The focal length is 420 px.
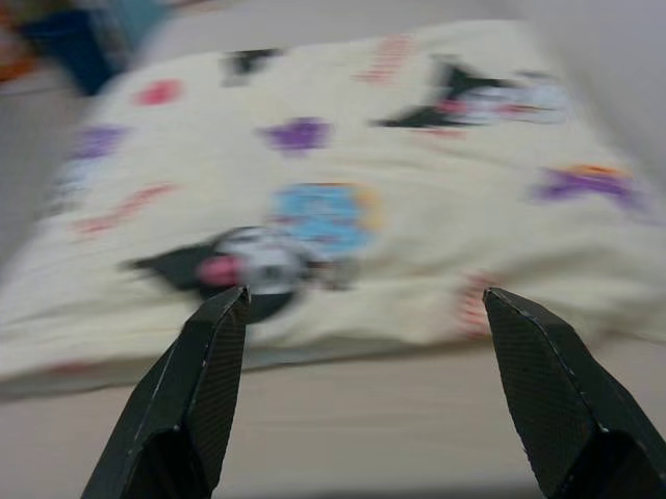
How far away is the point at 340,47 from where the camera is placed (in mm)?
799

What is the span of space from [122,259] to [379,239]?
1.007 feet

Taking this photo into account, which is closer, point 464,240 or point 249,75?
point 464,240

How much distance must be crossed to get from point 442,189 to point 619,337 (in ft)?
0.817

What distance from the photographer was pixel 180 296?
0.479 metres

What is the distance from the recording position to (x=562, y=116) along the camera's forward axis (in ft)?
1.947

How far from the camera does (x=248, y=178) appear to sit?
590 mm

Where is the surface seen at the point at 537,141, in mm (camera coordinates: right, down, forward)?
(272, -140, 569)

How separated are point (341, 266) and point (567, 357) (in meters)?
0.404

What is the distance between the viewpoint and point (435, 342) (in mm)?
441

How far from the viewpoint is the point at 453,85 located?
68.6 cm

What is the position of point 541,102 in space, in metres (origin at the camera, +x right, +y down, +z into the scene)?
(0.302, -0.210, 0.620)

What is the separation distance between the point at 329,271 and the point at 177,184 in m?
0.270

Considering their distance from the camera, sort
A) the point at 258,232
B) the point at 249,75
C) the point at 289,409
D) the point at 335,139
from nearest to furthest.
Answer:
1. the point at 289,409
2. the point at 258,232
3. the point at 335,139
4. the point at 249,75

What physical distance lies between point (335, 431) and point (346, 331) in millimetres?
98

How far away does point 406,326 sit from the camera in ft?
1.455

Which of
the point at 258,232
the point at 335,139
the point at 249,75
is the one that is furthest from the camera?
the point at 249,75

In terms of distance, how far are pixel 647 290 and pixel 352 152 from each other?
0.386 m

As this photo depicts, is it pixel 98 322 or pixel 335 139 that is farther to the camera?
pixel 335 139

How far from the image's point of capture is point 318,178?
0.578 m

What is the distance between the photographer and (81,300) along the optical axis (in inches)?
18.99

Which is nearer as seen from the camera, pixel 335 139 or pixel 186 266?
pixel 186 266

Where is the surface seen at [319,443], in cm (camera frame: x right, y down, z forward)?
(-1.3, 19.1, 41.7)
